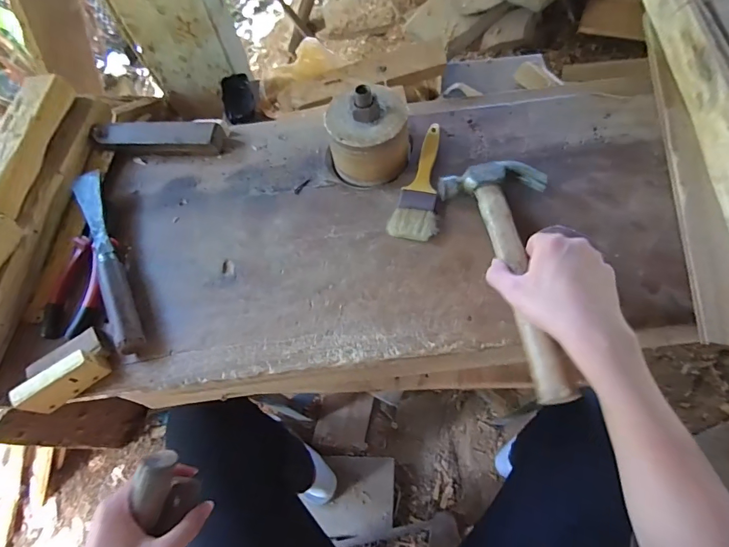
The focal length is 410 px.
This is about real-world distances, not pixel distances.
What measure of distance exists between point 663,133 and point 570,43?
57.72 inches

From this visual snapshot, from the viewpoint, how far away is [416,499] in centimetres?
102.8

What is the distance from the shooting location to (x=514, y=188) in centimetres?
49.4

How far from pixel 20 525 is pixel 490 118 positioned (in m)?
1.819

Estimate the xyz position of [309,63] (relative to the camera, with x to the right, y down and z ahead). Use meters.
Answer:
(-0.097, -0.368, 0.712)

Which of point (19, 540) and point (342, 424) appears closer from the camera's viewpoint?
point (342, 424)

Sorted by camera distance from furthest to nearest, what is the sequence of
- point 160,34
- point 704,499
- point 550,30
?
point 550,30 → point 160,34 → point 704,499

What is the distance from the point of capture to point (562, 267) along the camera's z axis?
36.6 centimetres

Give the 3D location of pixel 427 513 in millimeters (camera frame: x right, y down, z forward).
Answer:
(155, 592, 1008)

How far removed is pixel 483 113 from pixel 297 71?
1.155 ft

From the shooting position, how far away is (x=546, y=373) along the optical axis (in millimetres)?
376

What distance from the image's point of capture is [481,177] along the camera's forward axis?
482 mm

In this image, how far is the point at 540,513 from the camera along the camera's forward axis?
1.872 ft

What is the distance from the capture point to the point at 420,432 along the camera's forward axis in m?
1.108

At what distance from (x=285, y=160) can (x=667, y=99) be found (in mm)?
516

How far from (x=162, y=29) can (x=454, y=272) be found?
64.9 cm

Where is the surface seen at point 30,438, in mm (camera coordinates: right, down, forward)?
(-735, 363, 897)

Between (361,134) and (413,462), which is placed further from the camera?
(413,462)

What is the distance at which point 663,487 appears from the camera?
32.8 centimetres

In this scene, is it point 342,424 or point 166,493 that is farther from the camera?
point 342,424

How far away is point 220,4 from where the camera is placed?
0.731 meters

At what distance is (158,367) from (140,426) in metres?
0.947

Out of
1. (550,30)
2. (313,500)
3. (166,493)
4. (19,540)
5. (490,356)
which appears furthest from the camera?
(550,30)
